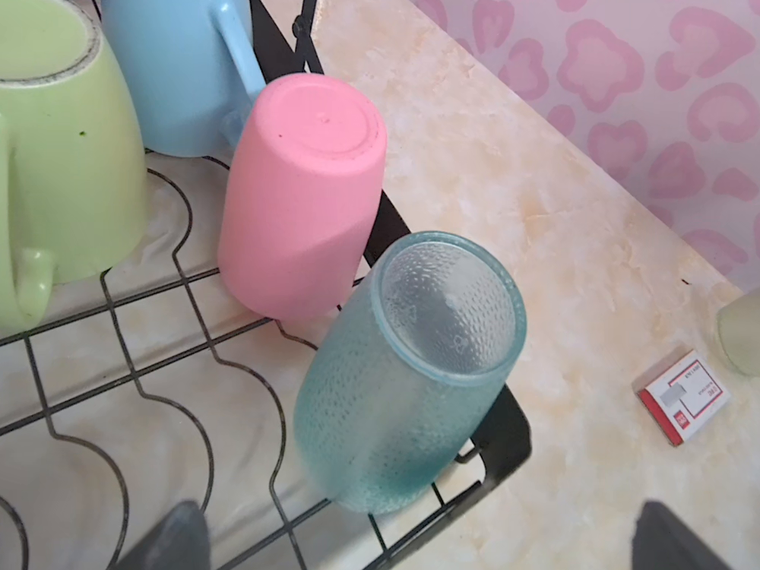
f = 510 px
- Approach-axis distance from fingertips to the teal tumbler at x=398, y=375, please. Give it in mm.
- 68 millimeters.
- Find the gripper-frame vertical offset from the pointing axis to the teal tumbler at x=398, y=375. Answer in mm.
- Down 24 millimeters.
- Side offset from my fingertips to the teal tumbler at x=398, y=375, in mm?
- Left 6 millimeters.
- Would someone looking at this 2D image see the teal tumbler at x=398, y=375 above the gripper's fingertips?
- Yes.
